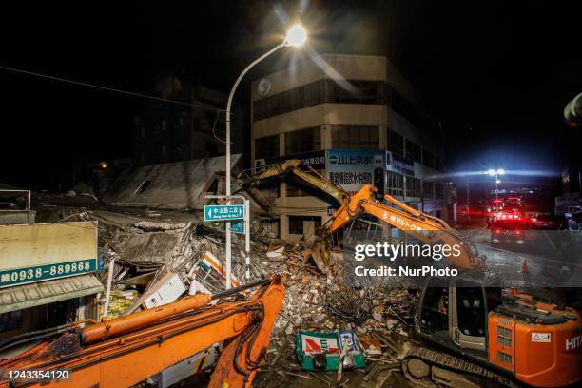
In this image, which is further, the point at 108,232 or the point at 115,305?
the point at 108,232

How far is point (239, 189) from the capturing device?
19922 mm

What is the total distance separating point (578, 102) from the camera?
5.86m

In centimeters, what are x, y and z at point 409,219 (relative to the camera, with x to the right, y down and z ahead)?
(381, 81, 943)

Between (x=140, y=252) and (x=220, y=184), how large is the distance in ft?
26.2

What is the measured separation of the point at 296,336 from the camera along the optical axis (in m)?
9.02

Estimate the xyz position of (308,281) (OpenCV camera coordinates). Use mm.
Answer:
(724, 3620, 12070)

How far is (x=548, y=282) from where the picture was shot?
1172 centimetres

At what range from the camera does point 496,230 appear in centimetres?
2105

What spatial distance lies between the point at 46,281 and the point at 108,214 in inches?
300

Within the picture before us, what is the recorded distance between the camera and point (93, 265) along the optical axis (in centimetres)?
766

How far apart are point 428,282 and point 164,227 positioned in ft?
33.5

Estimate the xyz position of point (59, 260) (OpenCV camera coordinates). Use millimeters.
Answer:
(-5554, 1585, 7035)

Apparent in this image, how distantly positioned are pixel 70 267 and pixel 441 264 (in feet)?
36.5

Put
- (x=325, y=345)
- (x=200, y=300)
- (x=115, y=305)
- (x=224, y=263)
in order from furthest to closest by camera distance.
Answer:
(x=224, y=263)
(x=115, y=305)
(x=325, y=345)
(x=200, y=300)

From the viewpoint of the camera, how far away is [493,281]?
6.53 metres

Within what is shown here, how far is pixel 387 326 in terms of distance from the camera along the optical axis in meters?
9.48

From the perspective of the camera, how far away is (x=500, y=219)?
21.3m

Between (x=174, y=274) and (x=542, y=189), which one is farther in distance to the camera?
(x=542, y=189)

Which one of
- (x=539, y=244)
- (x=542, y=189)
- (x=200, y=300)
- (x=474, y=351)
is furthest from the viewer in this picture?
(x=542, y=189)

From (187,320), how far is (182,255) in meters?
7.74

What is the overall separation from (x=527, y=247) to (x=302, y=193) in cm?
1498

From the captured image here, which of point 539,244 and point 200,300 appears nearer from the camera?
point 200,300
